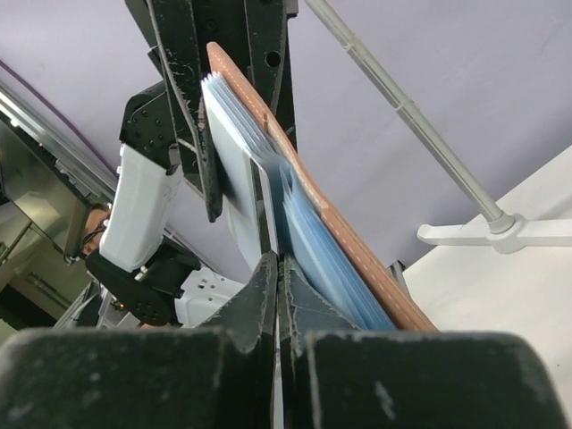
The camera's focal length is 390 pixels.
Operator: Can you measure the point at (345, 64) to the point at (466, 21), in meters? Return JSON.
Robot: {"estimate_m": 0.192}
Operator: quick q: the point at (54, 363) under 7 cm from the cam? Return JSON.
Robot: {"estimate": true}
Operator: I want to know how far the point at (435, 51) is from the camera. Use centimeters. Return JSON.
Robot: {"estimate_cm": 61.5}
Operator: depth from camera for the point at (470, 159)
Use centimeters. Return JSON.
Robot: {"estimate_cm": 67.3}
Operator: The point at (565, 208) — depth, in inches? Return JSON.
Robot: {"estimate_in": 20.6}
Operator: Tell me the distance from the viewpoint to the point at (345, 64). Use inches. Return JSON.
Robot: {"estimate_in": 25.1}
